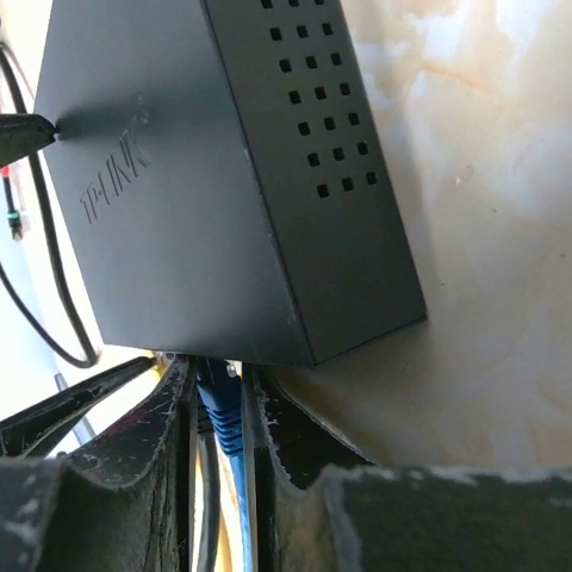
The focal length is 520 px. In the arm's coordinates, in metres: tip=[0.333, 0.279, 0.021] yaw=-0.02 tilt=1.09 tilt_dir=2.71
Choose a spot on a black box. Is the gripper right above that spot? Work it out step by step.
Black box: pixel (213, 154)
Spot straight below the gripper: (248, 352)
Gap right in the picture ~ 0.031 m (measured in the arm's xy plane; from this camera angle, the point appears left of the landing spot)
Gap up in the picture ~ 0.069 m
Picture right, in the arm's axes = (cos(yaw), sin(yaw)) = (cos(-0.02), sin(-0.02)) = (1.000, -0.020)
Picture up, in the arm's axes = (-sin(yaw), cos(yaw)) = (0.020, 1.000)
Move = gap right * picture right + gap up * picture up = 0.031 * (1.000, -0.020) + 0.069 * (0.020, 1.000) = (0.032, 0.068) m
Goal = tip + move = (0.333, 0.279) + (0.032, 0.068) = (0.365, 0.347) m
Distance to move = sqrt(0.032**2 + 0.068**2) = 0.075 m
Lined up (within 0.02 m)? 0.075 >= 0.02, so no
